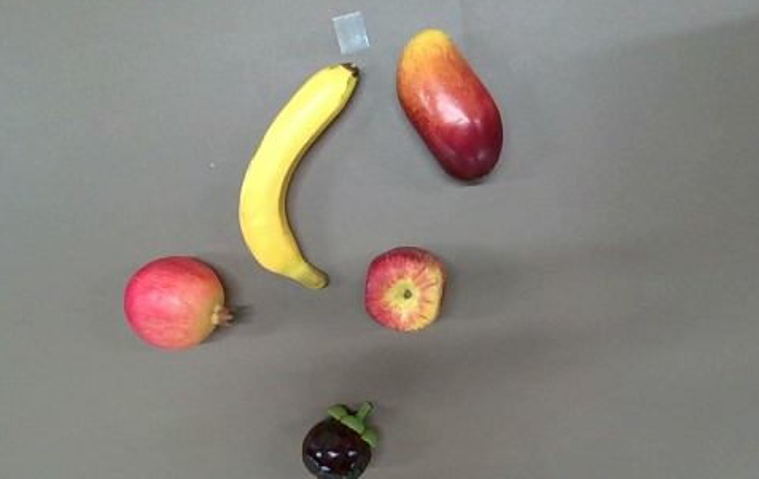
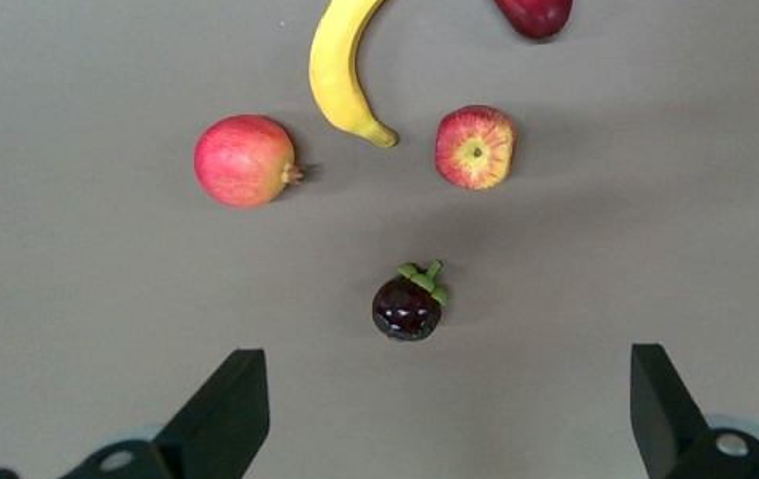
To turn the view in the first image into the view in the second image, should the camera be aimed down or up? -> down
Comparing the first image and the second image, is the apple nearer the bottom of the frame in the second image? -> no
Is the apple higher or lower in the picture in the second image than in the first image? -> higher
